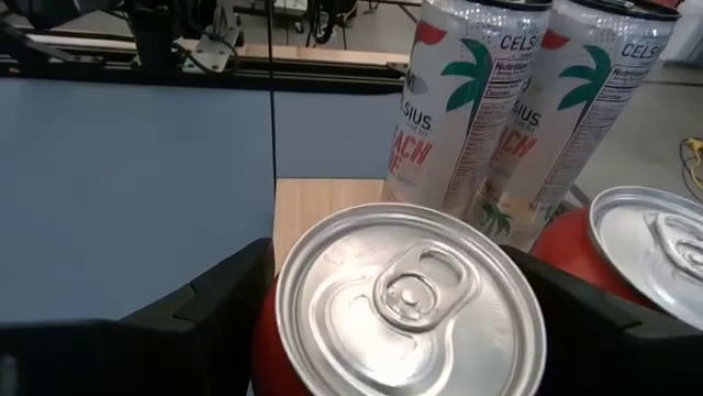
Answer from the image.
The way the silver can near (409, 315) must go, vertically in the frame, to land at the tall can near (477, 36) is up.
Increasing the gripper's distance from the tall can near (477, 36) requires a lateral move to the left.
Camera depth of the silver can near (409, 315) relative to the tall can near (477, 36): closer.
